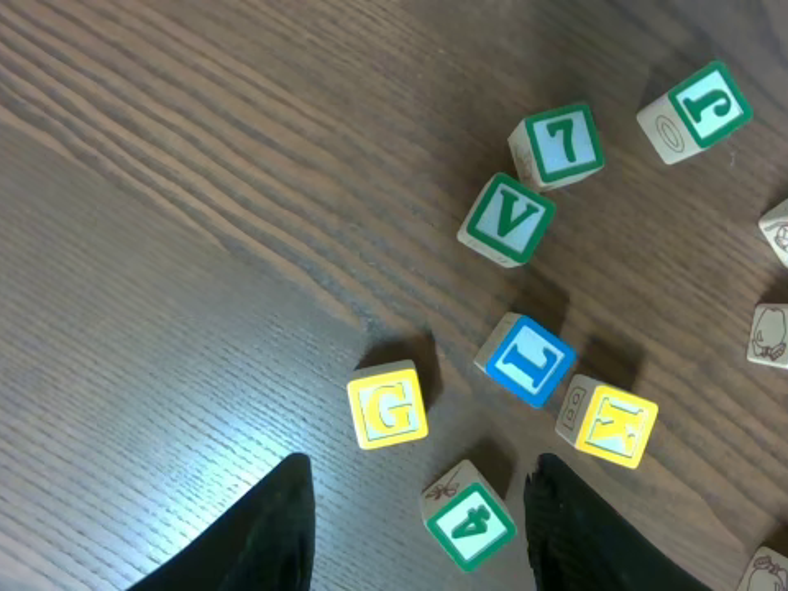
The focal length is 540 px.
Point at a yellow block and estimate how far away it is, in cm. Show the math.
Pixel: (621, 412)
Edge pixels: (605, 459), (629, 394)
Span in the image = √((629 - 605)² + (459 - 394)²) = 69 px
Real span ≈ 3.0 cm
Distance from the camera = focal length · real span / span in the image = 540 · 3.0 / 69 = 23.5 cm
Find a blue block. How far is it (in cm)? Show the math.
Pixel: (531, 361)
Edge pixels: (502, 342), (559, 382)
Span in the image = √((559 - 502)² + (382 - 342)²) = 70 px
Real span ≈ 3.0 cm
Distance from the camera = focal length · real span / span in the image = 540 · 3.0 / 70 = 23.1 cm
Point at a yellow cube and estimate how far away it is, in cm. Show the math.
Pixel: (384, 393)
Edge pixels: (379, 367), (395, 444)
Span in the image = √((395 - 379)² + (444 - 367)²) = 79 px
Real span ≈ 3.3 cm
Distance from the camera = focal length · real span / span in the image = 540 · 3.3 / 79 = 22.6 cm
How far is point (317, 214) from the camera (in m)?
0.25
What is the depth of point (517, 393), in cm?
22.8
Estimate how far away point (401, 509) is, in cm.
25.7
